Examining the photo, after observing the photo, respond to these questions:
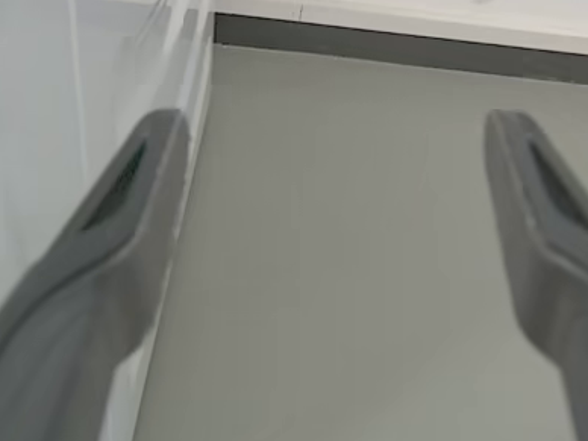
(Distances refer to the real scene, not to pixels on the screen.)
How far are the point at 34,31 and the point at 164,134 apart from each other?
12.6 cm

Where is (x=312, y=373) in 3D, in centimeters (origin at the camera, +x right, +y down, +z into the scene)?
(1.5, 11.6, 61.0)

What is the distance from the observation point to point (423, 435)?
582 mm

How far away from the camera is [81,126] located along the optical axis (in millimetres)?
274

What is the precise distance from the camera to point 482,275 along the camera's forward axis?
0.688m

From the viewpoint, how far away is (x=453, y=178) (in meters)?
0.773

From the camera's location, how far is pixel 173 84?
519mm

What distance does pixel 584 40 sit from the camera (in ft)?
2.789

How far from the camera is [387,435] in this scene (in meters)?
0.579

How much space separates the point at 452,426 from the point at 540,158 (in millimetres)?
524

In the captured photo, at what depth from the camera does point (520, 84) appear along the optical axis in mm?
899

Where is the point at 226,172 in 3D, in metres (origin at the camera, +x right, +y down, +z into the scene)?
(-0.068, -0.050, 0.755)

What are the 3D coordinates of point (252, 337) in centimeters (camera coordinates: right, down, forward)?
(-3.3, 9.1, 62.9)

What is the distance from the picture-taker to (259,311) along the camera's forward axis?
646 mm

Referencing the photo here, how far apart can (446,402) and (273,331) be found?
14.7 cm
